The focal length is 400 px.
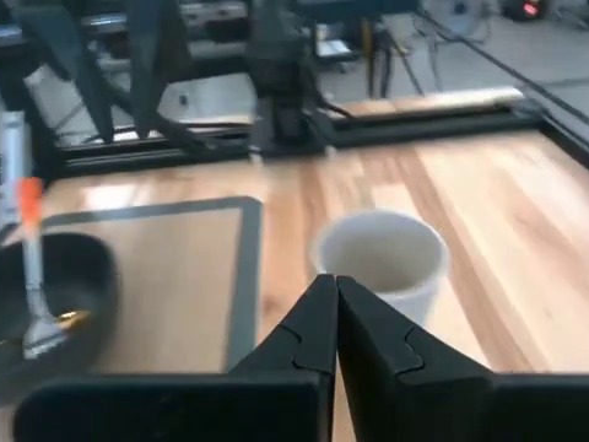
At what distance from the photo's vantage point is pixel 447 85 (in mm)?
2952

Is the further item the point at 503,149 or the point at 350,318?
the point at 503,149

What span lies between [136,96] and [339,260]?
0.171 meters

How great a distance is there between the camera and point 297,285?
38.0cm

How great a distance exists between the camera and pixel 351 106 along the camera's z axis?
69.6 cm

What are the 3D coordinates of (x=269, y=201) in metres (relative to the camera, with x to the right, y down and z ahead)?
(-0.031, -0.024, 0.498)

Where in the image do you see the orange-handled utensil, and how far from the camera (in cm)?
(27, 246), 35.0 cm

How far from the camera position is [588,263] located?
36.2 cm

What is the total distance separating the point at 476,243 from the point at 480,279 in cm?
5.0

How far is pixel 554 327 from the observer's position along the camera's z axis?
313 mm

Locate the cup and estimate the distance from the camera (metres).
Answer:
(378, 257), 0.291 metres

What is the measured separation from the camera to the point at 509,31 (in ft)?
12.709

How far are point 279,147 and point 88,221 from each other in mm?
268

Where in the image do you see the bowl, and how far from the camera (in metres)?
(21, 312), 0.348 metres

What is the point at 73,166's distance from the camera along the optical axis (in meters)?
0.598

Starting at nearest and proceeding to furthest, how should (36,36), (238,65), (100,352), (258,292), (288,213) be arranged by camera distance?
1. (36,36)
2. (100,352)
3. (258,292)
4. (288,213)
5. (238,65)

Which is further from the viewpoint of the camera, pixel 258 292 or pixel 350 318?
pixel 258 292

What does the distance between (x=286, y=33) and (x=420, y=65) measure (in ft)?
10.552

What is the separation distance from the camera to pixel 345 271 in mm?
292

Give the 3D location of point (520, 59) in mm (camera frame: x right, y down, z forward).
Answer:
(1857, -1323, 3236)
